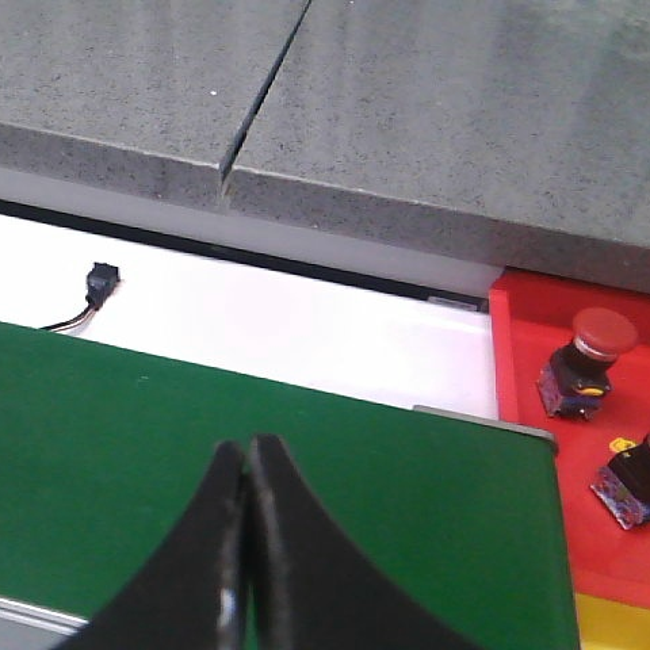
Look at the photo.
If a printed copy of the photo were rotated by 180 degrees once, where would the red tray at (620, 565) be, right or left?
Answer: left
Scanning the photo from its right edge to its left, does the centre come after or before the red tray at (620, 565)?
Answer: after
